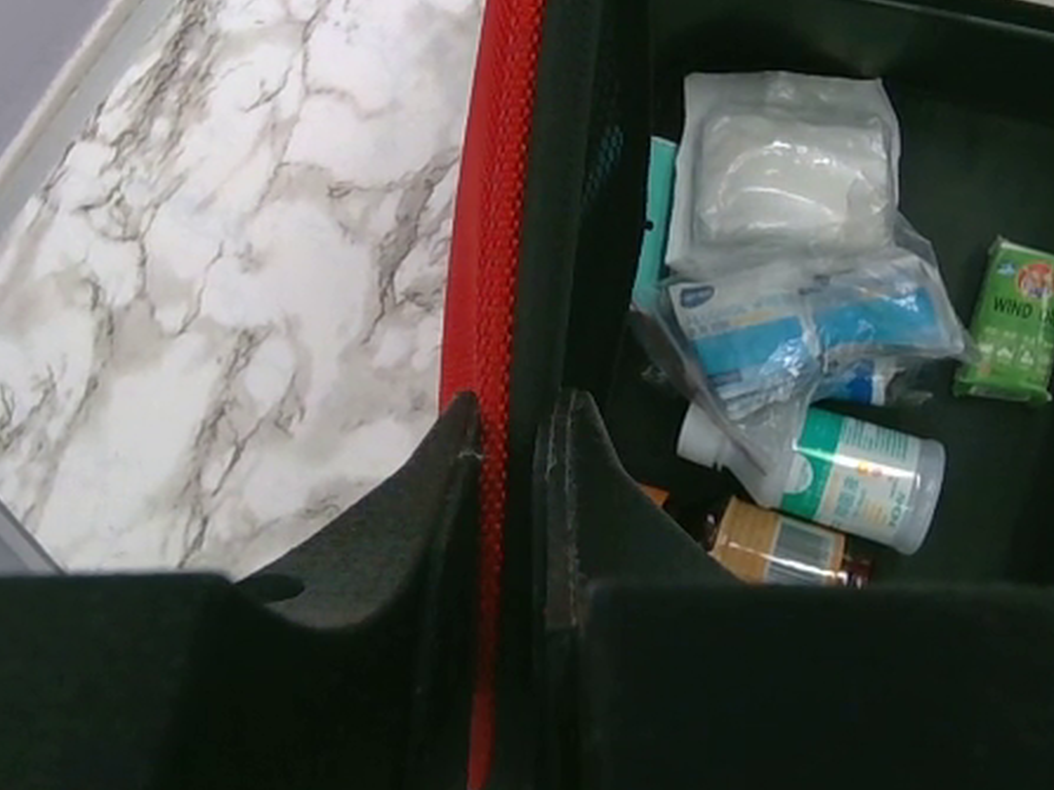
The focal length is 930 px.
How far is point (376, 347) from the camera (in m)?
0.460
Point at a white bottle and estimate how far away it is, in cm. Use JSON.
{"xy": [857, 477], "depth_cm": 35.0}
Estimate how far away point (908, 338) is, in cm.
34.4
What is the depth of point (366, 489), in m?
0.451
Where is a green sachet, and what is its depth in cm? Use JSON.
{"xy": [1019, 317], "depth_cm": 36.4}
